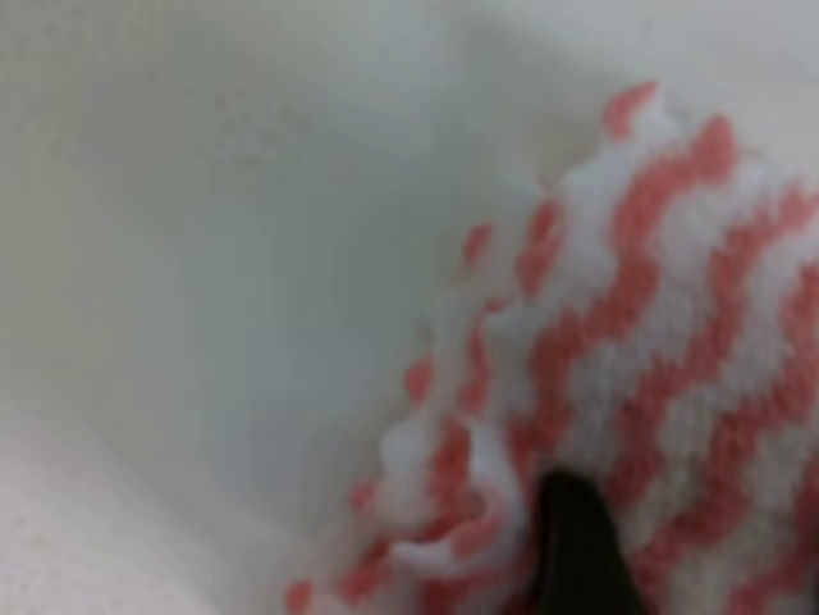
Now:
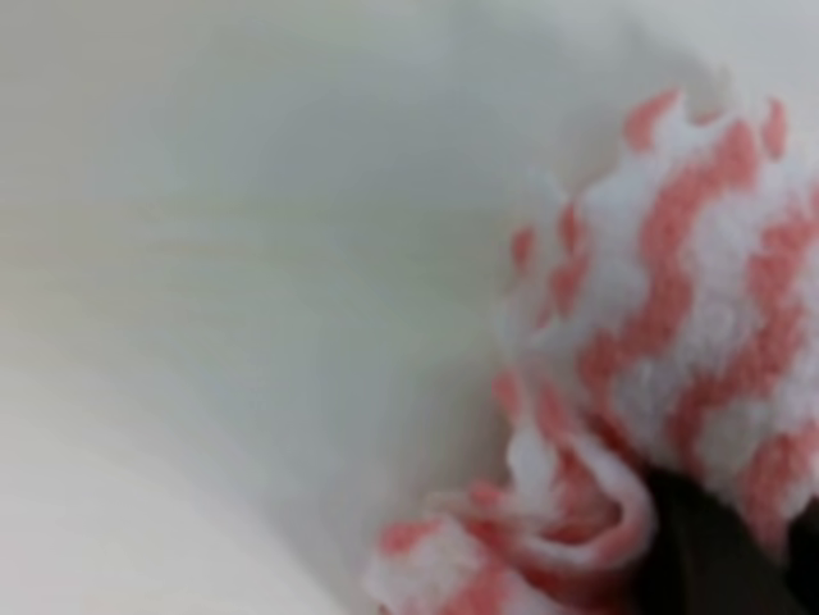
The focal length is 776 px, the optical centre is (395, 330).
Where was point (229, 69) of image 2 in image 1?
out of view
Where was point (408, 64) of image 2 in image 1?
out of view
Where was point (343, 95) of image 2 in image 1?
out of view
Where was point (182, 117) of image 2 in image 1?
out of view
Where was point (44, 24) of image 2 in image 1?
out of view
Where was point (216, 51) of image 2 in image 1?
out of view
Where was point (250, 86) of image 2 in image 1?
out of view
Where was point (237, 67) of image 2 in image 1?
out of view
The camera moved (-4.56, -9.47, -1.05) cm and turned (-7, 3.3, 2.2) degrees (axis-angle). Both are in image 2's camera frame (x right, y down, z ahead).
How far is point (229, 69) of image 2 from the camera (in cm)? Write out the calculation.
Same point in image 1: out of view, so can't triangulate
Depth by eye ≈ 12.5 cm
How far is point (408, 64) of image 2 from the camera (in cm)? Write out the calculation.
Same point in image 1: out of view, so can't triangulate
Depth by eye ≈ 12.7 cm
